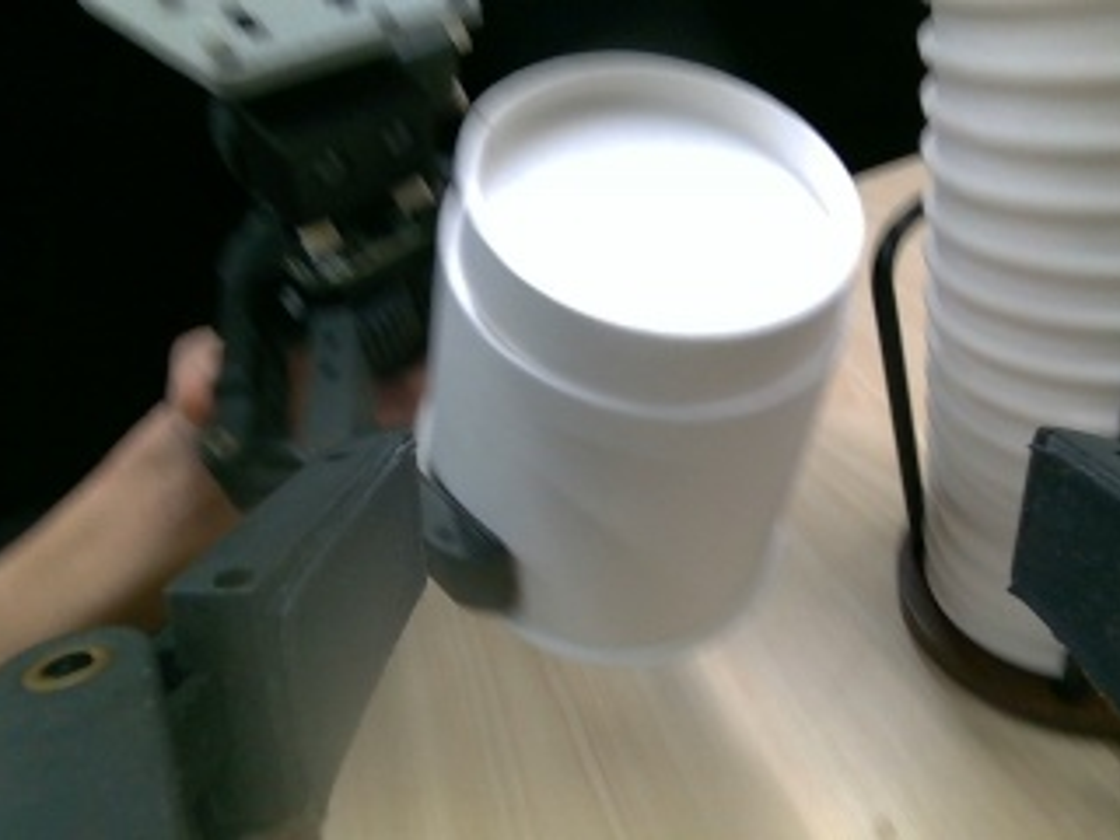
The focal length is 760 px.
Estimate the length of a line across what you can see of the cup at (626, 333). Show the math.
Actual span ≈ 11.0 cm
Endpoints: (550, 642), (694, 65)
Apparent span = √((694 − 550)² + (642 − 65)²) = 595 px
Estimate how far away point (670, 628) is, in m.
0.15
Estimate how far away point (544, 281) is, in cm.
10.0
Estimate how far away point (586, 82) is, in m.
0.12
